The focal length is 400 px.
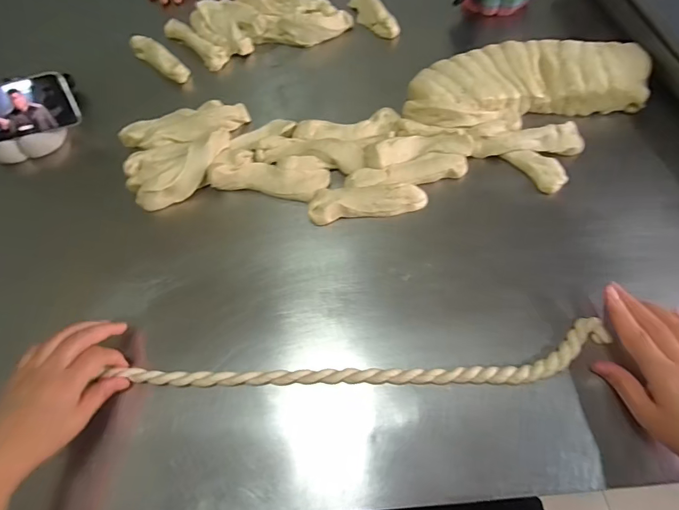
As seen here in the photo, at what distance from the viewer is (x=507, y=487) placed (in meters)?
0.36

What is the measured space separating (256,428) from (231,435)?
0.083 feet

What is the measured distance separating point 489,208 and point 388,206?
14.1 cm

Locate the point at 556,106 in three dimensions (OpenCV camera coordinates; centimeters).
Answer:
(30.7, -20.9, 56.2)

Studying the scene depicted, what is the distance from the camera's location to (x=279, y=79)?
69.4 centimetres

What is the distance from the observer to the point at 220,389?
39.9 cm

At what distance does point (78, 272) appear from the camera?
91.4 cm

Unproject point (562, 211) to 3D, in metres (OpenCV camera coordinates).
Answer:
(0.277, -0.054, 0.496)

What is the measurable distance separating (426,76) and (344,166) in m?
0.19

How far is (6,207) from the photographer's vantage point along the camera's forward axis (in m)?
0.73

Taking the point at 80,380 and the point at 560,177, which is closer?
the point at 80,380

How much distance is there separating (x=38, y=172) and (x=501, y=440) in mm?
721

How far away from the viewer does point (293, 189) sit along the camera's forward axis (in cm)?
50.8

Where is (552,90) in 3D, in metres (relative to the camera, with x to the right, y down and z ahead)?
(0.297, -0.228, 0.553)

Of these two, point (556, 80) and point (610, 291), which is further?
point (556, 80)

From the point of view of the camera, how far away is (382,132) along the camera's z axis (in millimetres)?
556

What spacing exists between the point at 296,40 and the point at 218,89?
15.6 cm

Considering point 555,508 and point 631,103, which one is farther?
point 555,508

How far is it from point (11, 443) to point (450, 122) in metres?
0.57

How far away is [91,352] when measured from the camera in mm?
380

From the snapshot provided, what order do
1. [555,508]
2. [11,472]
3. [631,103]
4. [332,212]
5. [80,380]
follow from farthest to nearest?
[555,508] → [631,103] → [332,212] → [80,380] → [11,472]

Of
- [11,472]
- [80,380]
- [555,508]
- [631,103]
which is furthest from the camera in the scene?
[555,508]

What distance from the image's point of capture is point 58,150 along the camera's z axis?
2.002ft
